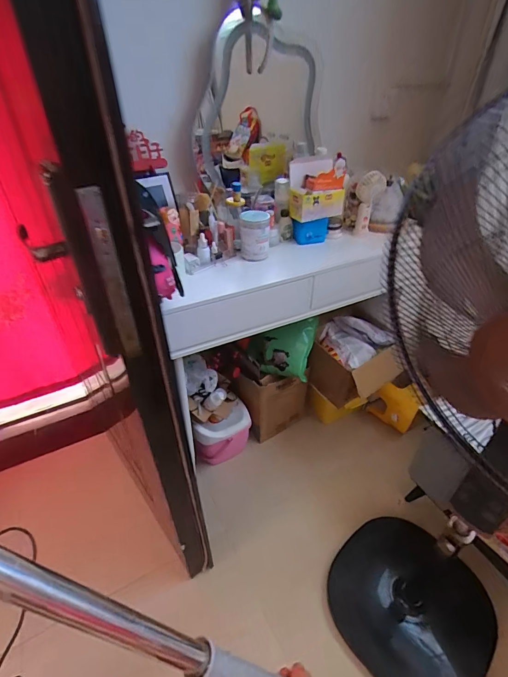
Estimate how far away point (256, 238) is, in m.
0.97
